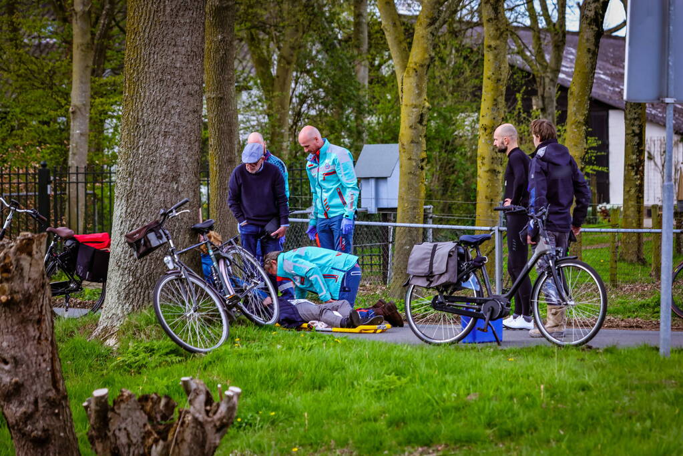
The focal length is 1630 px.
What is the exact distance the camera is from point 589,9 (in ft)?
79.9

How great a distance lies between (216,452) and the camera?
34.1 feet

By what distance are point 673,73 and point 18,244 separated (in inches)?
209

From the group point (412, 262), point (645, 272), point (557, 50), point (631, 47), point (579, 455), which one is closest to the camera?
point (579, 455)

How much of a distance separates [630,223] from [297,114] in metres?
21.8

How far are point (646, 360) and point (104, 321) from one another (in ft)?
20.1

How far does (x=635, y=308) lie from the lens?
20156 mm

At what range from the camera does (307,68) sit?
1891 inches

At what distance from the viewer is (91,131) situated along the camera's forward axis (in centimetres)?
4041

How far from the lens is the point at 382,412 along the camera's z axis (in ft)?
35.3

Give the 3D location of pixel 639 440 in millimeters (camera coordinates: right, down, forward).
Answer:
(1639, 1168, 8984)

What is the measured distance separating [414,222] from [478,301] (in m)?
9.28

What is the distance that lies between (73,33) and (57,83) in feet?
17.2

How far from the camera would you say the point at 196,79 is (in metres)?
16.7

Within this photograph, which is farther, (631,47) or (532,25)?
(532,25)

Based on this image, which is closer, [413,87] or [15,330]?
[15,330]

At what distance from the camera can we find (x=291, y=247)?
29.7 m

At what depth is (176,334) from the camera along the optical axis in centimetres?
1477

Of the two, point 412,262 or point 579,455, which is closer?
point 579,455

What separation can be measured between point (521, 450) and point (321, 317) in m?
8.14

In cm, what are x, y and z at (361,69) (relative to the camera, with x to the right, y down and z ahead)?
(62, -486, 5019)

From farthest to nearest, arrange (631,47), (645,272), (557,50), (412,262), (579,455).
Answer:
(557,50) > (645,272) > (412,262) > (631,47) > (579,455)

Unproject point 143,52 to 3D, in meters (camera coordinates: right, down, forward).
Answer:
(-1.98, -1.76, 16.36)
